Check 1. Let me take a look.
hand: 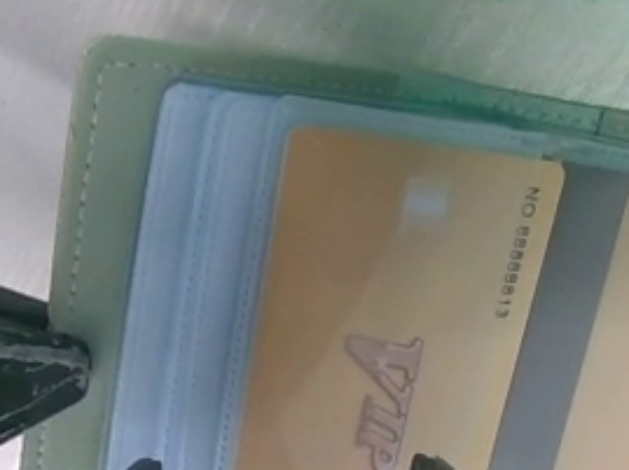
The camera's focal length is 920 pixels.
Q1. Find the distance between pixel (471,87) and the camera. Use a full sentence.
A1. In this image, the depth of pixel (471,87) is roughly 180 mm.

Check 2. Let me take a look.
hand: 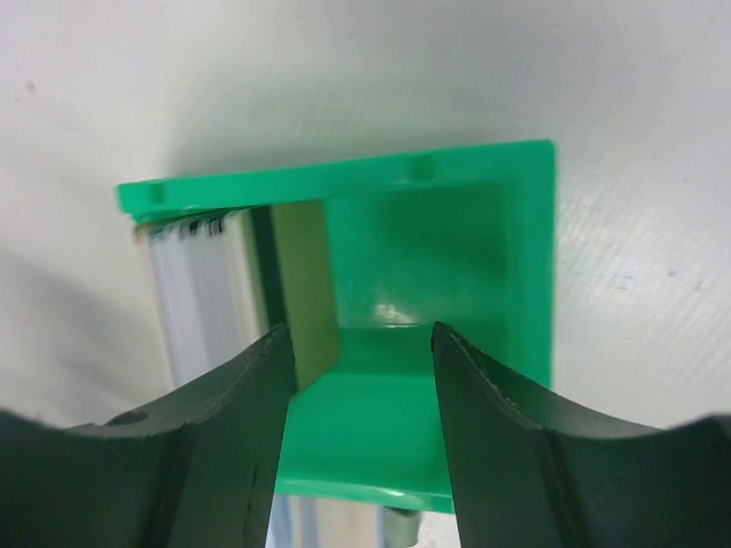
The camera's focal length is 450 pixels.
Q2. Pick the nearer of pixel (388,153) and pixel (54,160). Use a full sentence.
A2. Looking at pixel (388,153) and pixel (54,160), the camera sits closer to pixel (388,153).

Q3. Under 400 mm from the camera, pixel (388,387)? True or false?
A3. True.

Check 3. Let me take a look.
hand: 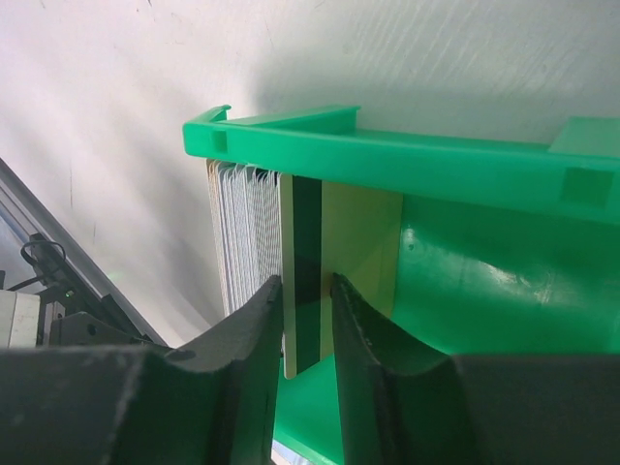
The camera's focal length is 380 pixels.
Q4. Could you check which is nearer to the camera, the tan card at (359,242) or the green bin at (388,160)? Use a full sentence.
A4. Between the tan card at (359,242) and the green bin at (388,160), the one closer to the camera is the green bin.

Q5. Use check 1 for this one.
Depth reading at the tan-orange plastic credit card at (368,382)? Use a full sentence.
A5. Measured from the camera, the tan-orange plastic credit card at (368,382) is 164 mm away.

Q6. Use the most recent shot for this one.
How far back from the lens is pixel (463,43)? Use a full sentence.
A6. Seen from the camera, pixel (463,43) lies at a depth of 133 mm.

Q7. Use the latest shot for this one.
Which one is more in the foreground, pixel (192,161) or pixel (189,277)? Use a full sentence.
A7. Pixel (192,161) and pixel (189,277) differ in depth, and the closer of them is pixel (192,161).

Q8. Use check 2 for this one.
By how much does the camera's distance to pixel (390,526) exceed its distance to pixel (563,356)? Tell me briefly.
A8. The extra depth of pixel (390,526) over pixel (563,356) is 46 mm.

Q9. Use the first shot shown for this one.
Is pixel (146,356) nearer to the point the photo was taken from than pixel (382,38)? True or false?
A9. True.

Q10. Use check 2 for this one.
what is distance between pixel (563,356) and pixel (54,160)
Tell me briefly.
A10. Going straight from pixel (563,356) to pixel (54,160) covers 291 mm.

